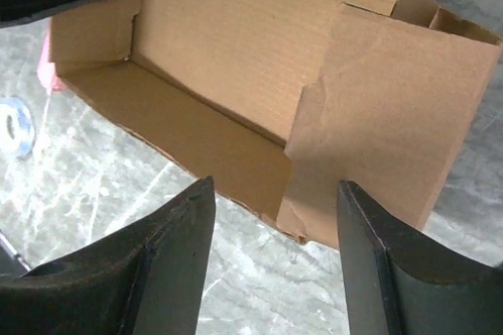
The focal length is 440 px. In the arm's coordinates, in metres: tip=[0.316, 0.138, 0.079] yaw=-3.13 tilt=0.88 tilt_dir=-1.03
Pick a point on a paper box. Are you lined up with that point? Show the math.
Paper box: pixel (277, 59)
Going straight down, the gripper lands at: (293, 183)
Gap right in the image: about -0.042 m
Gap up in the image: about 0.046 m
Image right, in the arm's axes = (cos(yaw), sin(yaw)) = (cos(-3.13), sin(-3.13)) = (-1.000, -0.012)
Image up, in the arm's axes = (-sin(yaw), cos(yaw)) = (0.012, -1.000)
Move = gap right * image right + gap up * image up = -0.042 * (-1.000, -0.012) + 0.046 * (0.012, -1.000) = (0.043, -0.045) m
New position = tip + move = (0.316, 0.138) + (0.043, -0.045) = (0.359, 0.093) m
Distance to move = sqrt(0.043^2 + (-0.045)^2) = 0.062 m
Lined up (within 0.02 m)? 0.062 >= 0.02, so no
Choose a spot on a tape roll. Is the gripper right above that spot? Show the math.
Tape roll: pixel (10, 117)
Going straight down, the gripper lands at: (293, 183)
Gap right in the image: about -0.315 m
Gap up in the image: about 0.003 m
Image right, in the arm's axes = (cos(yaw), sin(yaw)) = (cos(-3.13), sin(-3.13)) = (-1.000, -0.012)
Image up, in the arm's axes = (-sin(yaw), cos(yaw)) = (0.012, -1.000)
Move = gap right * image right + gap up * image up = -0.315 * (-1.000, -0.012) + 0.003 * (0.012, -1.000) = (0.315, 0.001) m
New position = tip + move = (0.316, 0.138) + (0.315, 0.001) = (0.631, 0.139) m
Distance to move = sqrt(0.315^2 + 0.001^2) = 0.315 m
Lined up (within 0.02 m)? 0.315 >= 0.02, so no
